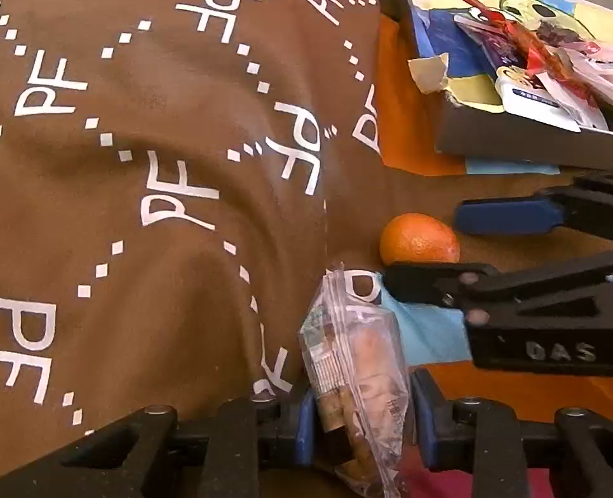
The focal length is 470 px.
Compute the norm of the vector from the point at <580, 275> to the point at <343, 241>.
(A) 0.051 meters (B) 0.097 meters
B
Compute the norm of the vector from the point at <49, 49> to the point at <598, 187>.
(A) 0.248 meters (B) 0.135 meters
A
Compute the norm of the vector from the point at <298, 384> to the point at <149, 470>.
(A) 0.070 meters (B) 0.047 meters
A
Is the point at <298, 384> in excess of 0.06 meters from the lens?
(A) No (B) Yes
B
